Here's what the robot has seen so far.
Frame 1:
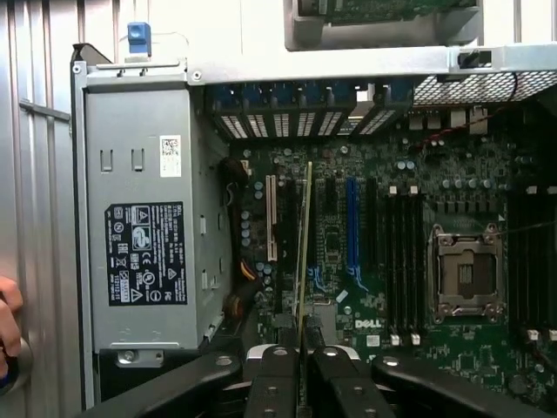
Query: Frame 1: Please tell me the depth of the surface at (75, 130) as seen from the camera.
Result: 21.2 centimeters.
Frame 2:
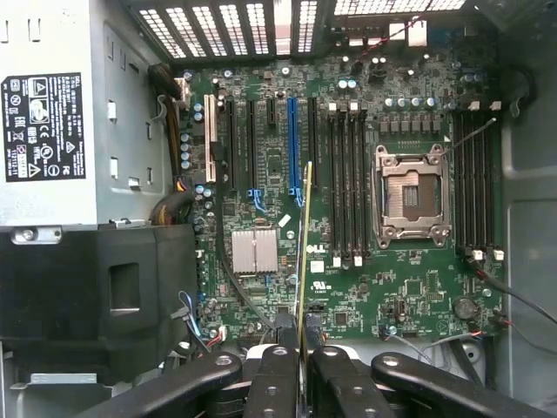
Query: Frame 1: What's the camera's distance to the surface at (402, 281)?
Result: 35.2 centimeters.
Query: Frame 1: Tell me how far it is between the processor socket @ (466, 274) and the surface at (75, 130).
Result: 36.7 centimeters.
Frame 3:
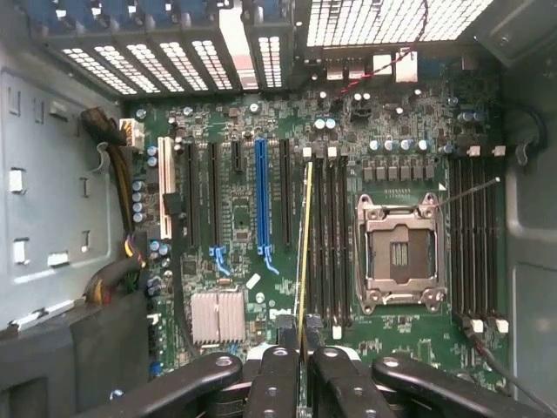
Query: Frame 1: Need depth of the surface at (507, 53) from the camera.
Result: 20.1 centimeters.
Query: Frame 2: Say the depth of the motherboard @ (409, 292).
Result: 34.6 centimeters.
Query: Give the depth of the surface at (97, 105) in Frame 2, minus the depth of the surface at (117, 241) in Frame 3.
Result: -7.6 centimeters.
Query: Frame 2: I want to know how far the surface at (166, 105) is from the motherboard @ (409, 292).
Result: 29.9 centimeters.
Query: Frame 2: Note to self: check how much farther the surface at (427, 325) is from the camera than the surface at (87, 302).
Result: 14.0 centimeters.
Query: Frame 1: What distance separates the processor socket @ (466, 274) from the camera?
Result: 34.9 centimeters.
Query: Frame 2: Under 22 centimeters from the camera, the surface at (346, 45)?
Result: No.
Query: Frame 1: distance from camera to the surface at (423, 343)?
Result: 35.3 centimeters.
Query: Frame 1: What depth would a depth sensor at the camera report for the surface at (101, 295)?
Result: 21.5 centimeters.
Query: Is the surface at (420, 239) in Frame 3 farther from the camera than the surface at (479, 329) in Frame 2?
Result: No.
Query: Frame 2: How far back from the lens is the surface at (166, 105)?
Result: 32.0 centimeters.
